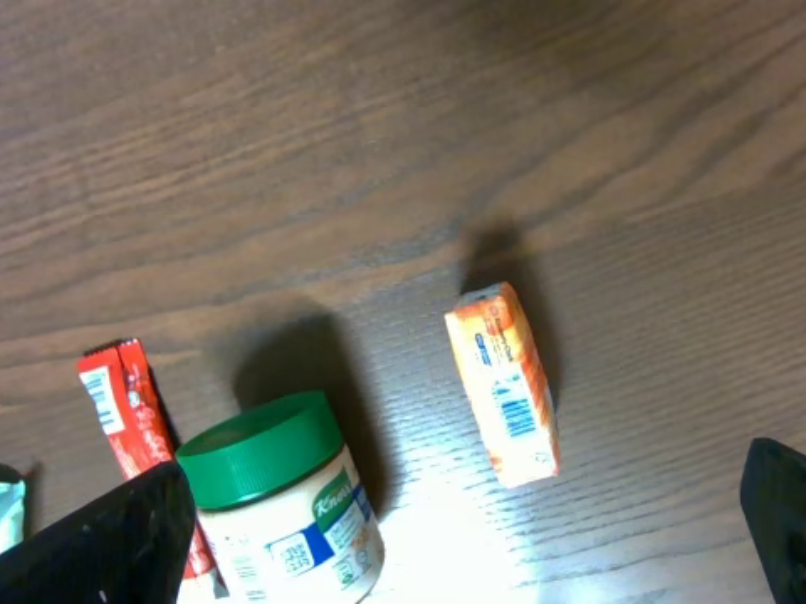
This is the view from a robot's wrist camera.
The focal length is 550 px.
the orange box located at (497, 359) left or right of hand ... Right.
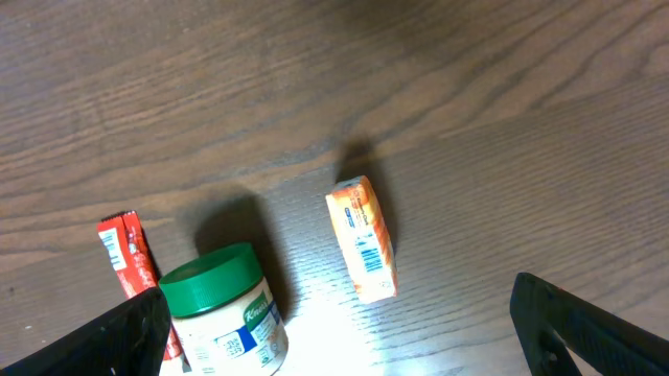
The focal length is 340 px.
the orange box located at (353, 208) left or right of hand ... Right.
